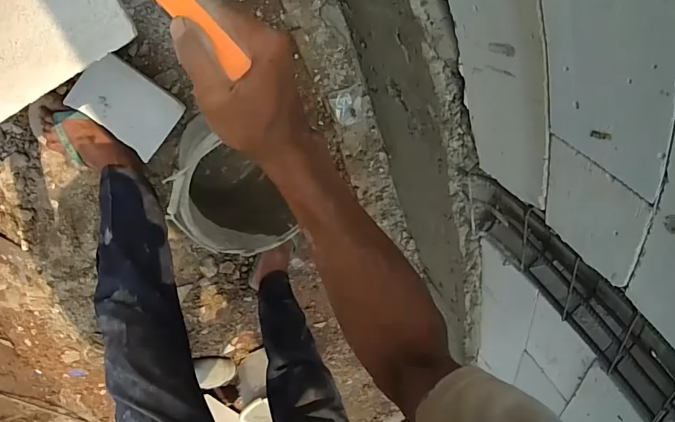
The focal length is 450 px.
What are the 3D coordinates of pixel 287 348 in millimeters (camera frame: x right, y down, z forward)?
(-87, 282, 896)

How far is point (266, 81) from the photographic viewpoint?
0.968ft

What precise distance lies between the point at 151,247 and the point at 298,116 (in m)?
0.465

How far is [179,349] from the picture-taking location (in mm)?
602

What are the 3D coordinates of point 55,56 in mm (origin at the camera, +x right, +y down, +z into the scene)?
(-290, -158, 382)

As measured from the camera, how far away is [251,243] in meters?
0.880

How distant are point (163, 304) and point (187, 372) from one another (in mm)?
115

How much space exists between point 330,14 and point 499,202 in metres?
0.578

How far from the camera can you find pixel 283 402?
2.746 ft

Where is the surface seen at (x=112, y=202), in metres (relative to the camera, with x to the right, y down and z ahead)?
(-0.381, -0.007, 0.704)

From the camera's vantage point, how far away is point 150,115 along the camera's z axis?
29.20 inches

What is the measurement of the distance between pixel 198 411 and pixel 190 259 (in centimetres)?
55.2

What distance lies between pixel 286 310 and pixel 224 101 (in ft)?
2.312

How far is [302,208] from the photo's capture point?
34.7cm

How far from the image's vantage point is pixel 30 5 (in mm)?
338

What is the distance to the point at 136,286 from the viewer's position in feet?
2.044

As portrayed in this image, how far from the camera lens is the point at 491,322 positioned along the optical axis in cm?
118.1
